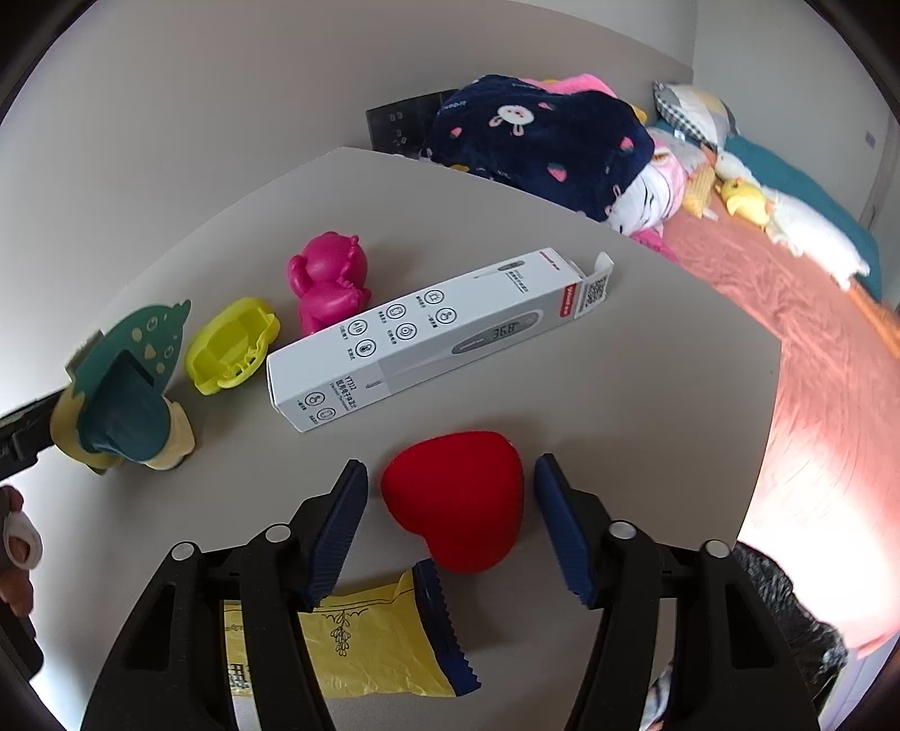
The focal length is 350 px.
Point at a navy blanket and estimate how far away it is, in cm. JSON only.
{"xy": [540, 135], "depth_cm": 30.2}
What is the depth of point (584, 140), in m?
0.289
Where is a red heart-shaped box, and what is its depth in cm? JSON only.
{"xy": [456, 495], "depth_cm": 10.1}
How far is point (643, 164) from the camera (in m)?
0.302
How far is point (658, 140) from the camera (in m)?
0.854
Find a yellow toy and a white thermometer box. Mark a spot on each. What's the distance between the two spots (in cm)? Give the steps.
Yellow toy: pixel (231, 343), depth ≈ 13.6 cm
White thermometer box: pixel (433, 338), depth ≈ 13.0 cm
Difference across the image ≈ 9.6 cm
Depth difference = 13.6 - 13.0 = 0.6 cm
Distance = √(difference across the image² + depth difference²) = √(9.6² + 0.6²) = 9.6 cm
